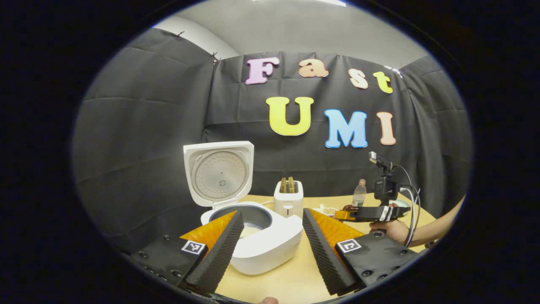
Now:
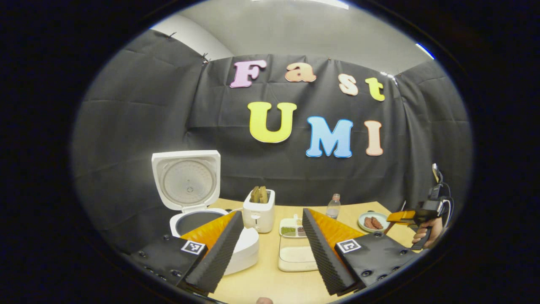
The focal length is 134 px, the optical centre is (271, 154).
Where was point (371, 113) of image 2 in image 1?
[381, 105]
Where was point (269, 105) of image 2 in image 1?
[287, 100]
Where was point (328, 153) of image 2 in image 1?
[346, 144]
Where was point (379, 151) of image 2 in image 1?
[393, 140]
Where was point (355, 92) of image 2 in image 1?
[365, 85]
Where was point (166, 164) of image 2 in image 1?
[199, 156]
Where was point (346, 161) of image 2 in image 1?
[363, 150]
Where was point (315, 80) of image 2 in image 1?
[327, 75]
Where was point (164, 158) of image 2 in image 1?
[197, 149]
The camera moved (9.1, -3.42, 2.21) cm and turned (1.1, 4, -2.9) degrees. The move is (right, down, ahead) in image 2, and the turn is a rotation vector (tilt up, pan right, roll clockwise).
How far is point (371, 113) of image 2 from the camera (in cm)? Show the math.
In image 1: (381, 105)
Lens distortion: too large to triangulate
Depth by eye ≈ 86.9 cm
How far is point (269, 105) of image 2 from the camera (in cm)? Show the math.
In image 1: (287, 100)
Lens distortion: too large to triangulate
Depth by eye ≈ 93.7 cm
